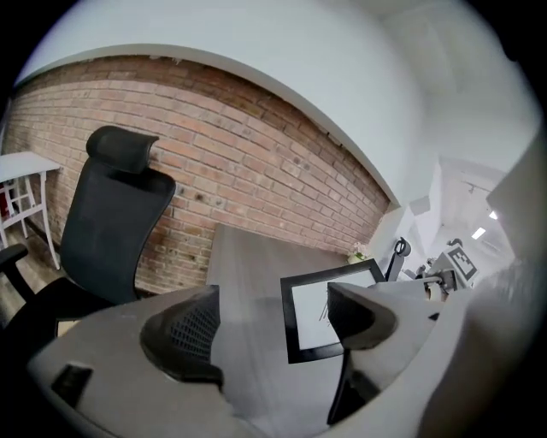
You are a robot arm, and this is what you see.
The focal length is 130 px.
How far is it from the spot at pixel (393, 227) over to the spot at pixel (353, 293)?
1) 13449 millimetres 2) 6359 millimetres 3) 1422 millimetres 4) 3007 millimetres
3
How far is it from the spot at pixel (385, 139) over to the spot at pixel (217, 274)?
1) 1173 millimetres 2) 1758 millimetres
1
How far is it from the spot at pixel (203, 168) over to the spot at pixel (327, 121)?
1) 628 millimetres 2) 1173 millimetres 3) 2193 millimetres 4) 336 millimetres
1
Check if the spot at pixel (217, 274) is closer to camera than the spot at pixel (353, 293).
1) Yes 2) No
2
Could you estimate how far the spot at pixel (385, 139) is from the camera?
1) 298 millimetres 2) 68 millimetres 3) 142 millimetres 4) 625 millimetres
4
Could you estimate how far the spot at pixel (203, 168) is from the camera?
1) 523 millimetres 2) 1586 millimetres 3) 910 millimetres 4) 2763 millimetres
1
